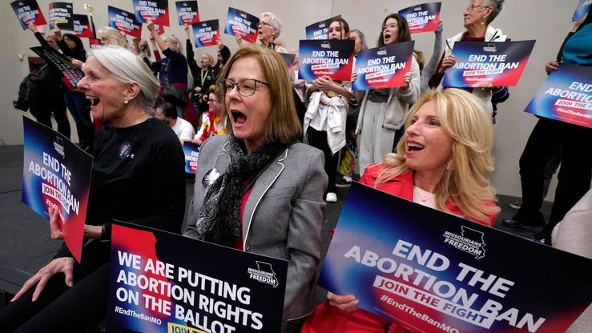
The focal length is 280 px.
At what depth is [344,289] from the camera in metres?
0.96

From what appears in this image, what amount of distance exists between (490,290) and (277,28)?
3907 mm

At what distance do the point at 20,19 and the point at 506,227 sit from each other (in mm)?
7606

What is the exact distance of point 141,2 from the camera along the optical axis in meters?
4.60

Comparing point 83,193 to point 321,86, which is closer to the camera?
point 83,193

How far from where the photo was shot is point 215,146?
1.43 meters

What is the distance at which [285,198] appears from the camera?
1119mm

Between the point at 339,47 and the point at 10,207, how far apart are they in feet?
13.4

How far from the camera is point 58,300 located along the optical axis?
121cm

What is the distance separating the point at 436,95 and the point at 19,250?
10.8 feet

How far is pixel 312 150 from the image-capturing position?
1.22 metres

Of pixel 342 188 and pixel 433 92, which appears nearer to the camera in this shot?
pixel 433 92

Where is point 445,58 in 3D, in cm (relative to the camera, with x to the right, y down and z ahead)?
(131, -95, 249)

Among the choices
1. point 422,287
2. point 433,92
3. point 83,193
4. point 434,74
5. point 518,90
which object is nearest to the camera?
point 422,287

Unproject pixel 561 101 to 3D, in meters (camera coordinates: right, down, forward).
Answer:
(1.95, -0.48, 2.09)

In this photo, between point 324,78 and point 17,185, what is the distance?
4.56m

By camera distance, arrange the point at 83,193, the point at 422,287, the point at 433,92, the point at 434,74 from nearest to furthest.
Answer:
the point at 422,287 → the point at 83,193 → the point at 433,92 → the point at 434,74

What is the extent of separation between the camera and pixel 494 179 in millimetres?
4360

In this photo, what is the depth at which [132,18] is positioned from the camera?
17.0 feet

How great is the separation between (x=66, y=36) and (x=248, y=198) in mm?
6127

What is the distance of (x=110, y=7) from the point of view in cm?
494

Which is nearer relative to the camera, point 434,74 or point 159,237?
point 159,237

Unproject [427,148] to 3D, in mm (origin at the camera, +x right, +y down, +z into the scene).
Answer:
(570, -78, 1233)
